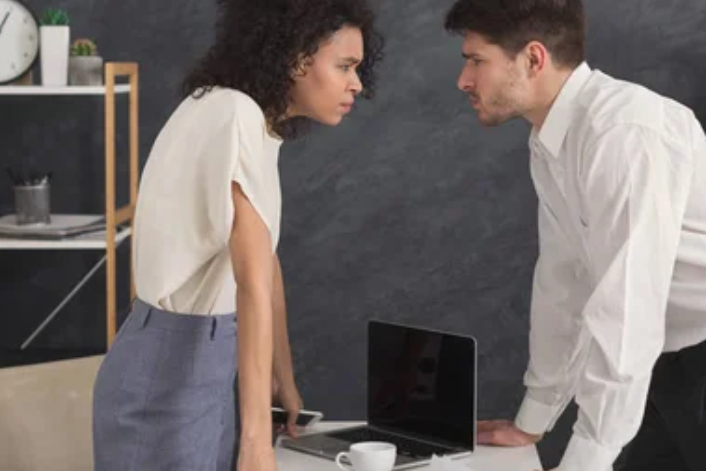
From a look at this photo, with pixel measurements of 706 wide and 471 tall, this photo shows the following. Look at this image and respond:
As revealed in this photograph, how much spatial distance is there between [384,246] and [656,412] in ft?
4.55

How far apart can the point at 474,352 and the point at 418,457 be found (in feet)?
0.71

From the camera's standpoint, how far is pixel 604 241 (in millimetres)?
2311

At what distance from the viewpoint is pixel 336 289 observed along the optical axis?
4.04m

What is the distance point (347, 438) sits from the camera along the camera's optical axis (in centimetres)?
280

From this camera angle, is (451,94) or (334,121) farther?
(451,94)

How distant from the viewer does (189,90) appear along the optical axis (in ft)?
7.99

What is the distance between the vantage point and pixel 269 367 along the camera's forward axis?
2243 mm

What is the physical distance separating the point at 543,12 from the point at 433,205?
1484 millimetres

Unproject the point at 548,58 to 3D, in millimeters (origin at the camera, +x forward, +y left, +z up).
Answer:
(2545, -340, 308)

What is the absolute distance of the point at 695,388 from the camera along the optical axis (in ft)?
8.42

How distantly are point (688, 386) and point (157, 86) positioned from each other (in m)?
1.91

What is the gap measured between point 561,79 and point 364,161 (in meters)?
1.46

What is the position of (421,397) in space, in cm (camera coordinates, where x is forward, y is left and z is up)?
(281, -13, -31)

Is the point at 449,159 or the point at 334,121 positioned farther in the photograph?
the point at 449,159

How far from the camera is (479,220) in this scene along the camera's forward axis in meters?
3.99

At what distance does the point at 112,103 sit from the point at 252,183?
140 centimetres

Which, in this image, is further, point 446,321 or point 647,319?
point 446,321

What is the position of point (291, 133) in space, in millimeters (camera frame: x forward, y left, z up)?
(2657, 111, 185)

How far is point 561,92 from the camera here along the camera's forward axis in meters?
2.55

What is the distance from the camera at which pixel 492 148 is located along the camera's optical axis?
13.0 ft
